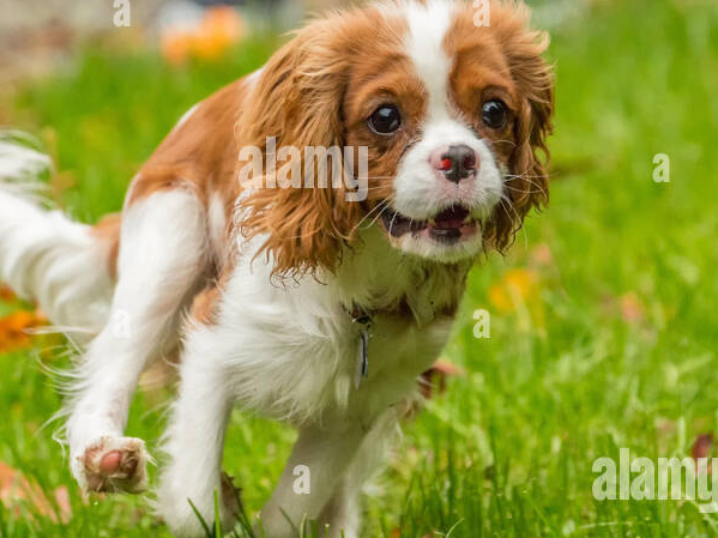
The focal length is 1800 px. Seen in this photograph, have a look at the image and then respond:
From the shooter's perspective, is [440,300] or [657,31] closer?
[440,300]

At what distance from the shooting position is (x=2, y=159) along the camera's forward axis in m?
2.89

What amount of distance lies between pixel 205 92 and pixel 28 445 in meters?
1.64

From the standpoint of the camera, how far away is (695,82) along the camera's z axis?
4.71 metres

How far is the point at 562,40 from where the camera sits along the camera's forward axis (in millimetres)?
4963

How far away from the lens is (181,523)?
2.42 m

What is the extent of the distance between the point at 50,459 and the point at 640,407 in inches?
39.7

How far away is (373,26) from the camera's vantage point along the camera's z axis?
2167mm

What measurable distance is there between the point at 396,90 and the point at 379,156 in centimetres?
8

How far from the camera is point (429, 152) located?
6.90ft

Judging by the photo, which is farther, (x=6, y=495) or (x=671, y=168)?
(x=671, y=168)

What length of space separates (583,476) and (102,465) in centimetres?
93

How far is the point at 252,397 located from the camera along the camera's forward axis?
2363 millimetres

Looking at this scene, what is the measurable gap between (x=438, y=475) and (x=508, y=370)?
1.81 ft

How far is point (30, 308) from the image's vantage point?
336 centimetres

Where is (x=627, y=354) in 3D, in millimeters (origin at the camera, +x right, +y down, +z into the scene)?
(492, 156, 3320)

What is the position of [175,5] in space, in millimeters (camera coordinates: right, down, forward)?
(-540, -777, 5269)

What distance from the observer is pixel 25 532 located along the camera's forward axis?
2.71 meters

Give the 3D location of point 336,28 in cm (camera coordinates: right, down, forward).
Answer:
(-3, -29, 219)

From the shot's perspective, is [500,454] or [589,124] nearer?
[500,454]

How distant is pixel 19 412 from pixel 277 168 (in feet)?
3.63

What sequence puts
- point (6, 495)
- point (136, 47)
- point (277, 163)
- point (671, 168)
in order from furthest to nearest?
point (136, 47)
point (671, 168)
point (6, 495)
point (277, 163)

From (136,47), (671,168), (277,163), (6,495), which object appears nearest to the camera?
(277,163)
